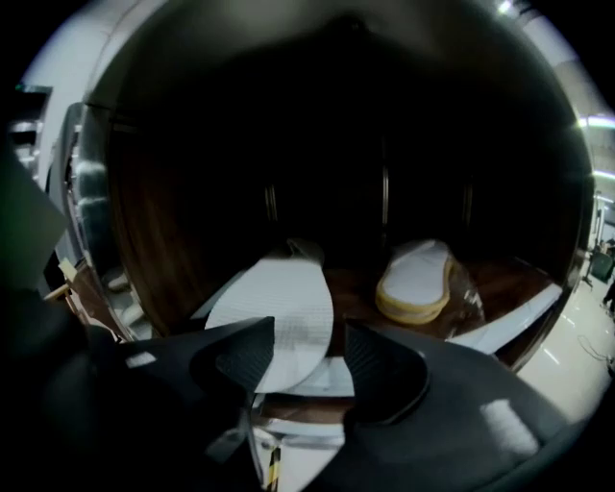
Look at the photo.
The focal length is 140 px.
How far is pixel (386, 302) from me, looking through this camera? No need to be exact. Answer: 15 cm
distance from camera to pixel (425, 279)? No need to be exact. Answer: 16 cm
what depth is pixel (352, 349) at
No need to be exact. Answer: 8 cm
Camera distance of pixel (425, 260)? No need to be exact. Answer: 19 cm
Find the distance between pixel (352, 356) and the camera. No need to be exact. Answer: 8 cm
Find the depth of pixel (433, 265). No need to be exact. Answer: 17 cm
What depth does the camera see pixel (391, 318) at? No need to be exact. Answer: 14 cm
